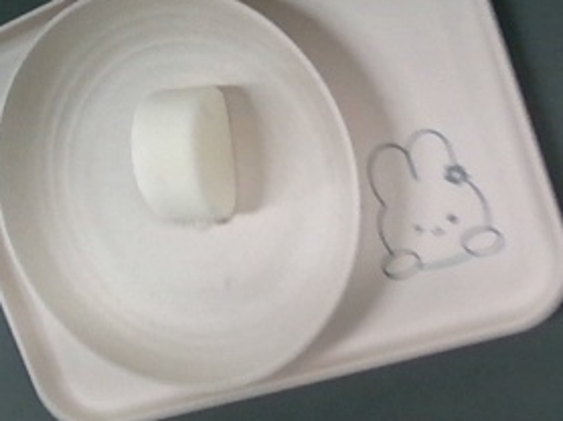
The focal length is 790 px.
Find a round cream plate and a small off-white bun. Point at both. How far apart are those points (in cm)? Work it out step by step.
Round cream plate: pixel (65, 235), depth ≈ 40.8 cm
Small off-white bun: pixel (191, 154), depth ≈ 35.1 cm
Difference across the image ≈ 8.7 cm
Depth difference = 40.8 − 35.1 = 5.7 cm
Straight-line distance = √(difference across the image² + depth difference²) = √(8.7² + 5.7²) = 10.4 cm
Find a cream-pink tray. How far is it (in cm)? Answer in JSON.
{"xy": [489, 132], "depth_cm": 34.0}
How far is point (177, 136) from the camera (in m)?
0.35
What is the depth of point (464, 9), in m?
0.33
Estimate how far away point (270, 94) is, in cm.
36.6
